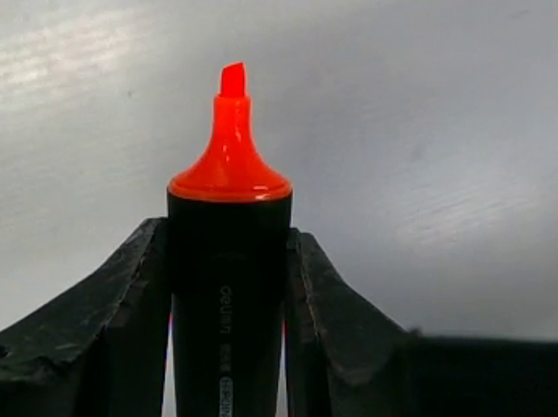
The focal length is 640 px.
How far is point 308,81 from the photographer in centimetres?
24.3

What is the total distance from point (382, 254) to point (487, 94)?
0.077 metres

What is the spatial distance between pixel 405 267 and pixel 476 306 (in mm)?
37

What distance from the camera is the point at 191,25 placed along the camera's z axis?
0.758 feet

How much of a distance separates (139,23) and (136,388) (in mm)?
168

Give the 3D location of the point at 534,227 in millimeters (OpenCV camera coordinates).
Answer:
(108, 8, 272)

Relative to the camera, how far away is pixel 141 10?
0.227 metres

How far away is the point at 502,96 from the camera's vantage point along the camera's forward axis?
0.257 m

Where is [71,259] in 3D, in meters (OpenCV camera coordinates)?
(-0.080, 0.019, 0.243)

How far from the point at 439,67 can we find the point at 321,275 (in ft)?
0.538

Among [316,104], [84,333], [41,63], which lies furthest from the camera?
[316,104]

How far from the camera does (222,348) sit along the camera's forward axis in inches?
5.76

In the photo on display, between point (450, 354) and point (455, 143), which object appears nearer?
point (450, 354)

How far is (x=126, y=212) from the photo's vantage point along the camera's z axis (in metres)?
0.243

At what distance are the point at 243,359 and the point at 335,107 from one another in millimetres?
127

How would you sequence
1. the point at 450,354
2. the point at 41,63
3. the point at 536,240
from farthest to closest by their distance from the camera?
the point at 536,240
the point at 41,63
the point at 450,354

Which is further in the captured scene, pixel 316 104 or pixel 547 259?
pixel 547 259

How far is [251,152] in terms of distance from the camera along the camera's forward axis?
0.139 meters

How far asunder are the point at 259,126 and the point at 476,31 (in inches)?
3.70

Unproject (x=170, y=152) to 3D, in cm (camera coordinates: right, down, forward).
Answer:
(-4.1, -2.1, 24.0)

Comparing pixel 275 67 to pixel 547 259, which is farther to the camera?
pixel 547 259

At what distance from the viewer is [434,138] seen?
0.840ft

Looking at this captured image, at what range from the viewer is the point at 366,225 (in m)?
0.260
